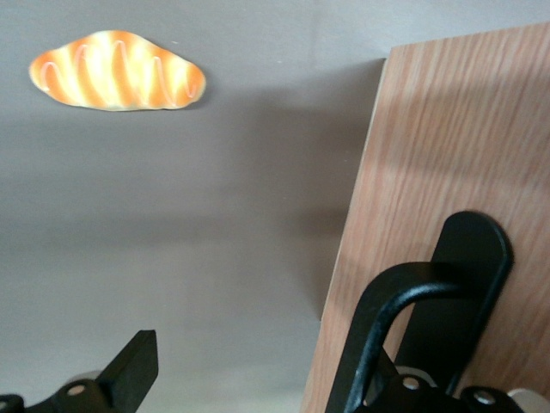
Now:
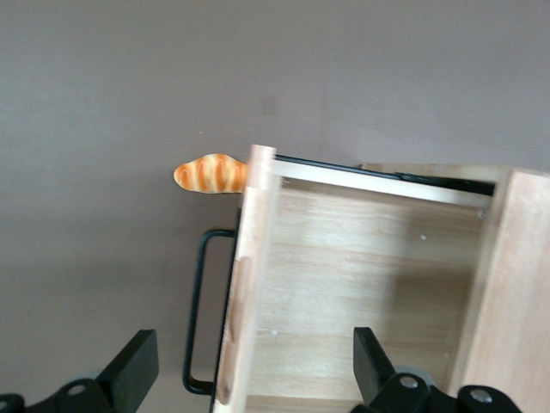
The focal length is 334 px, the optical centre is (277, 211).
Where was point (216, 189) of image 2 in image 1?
[120, 103]
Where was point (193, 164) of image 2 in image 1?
[66, 51]
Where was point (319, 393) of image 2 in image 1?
out of view
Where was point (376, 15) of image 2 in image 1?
out of view
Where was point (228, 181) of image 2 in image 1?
[141, 87]
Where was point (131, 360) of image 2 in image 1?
on the gripper
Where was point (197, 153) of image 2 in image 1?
[79, 30]
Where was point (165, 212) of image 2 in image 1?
[37, 146]
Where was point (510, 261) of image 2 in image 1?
out of view
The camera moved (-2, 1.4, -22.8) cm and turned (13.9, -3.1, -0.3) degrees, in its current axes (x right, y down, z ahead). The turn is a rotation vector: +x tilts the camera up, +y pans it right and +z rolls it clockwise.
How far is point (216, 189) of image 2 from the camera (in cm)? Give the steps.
In image 1: (120, 103)
Lens distortion: small
With the camera's turn undone = (120, 103) rotated by (-13.9, 3.1, 0.3) degrees = (148, 188)
Shift in x = 148 - 216 = -68 px
Pixels from centre = 148 - 277 = -129 px
Depth = (focal length × move right - pixels from centre × move ahead) / shift = (334 × (-2) - (-129) × (-22.8)) / (-68) = (-668 - 2941.2) / (-68) = -3609.2 / (-68) = 53.1 cm
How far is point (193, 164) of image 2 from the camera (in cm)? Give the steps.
In image 1: (66, 51)
Lens distortion: small
With the camera's turn undone = (66, 51) rotated by (-13.9, 3.1, 0.3) degrees = (106, 144)
Shift in x = 106 - 193 = -87 px
Pixels from centre = 106 - 277 = -171 px
Depth = (focal length × move right - pixels from centre × move ahead) / shift = (334 × (-2) - (-171) × (-22.8)) / (-87) = (-668 - 3898.8) / (-87) = -4566.8 / (-87) = 52.5 cm
